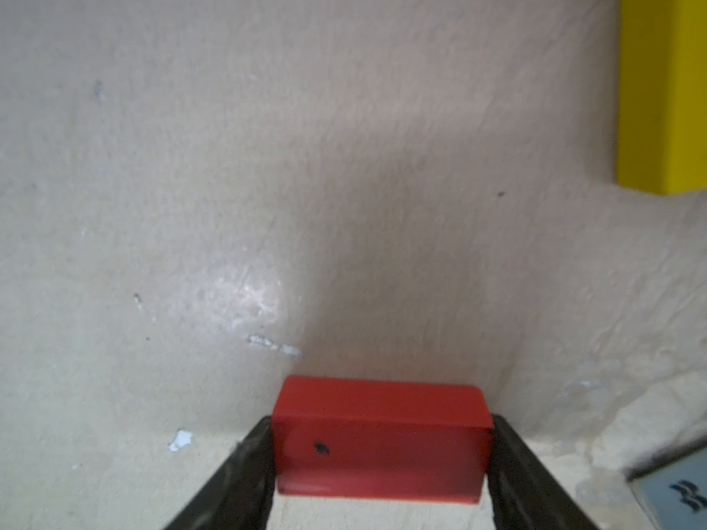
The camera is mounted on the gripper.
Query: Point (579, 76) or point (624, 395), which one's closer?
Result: Point (579, 76) is the nearer one.
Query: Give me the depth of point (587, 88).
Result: About 2.7 inches from the camera.
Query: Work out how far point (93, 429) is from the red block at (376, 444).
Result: 3.8 inches or so.
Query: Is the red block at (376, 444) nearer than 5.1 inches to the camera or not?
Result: yes
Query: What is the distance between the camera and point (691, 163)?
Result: It's 2.3 inches away.
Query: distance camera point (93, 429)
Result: About 4.6 inches from the camera.
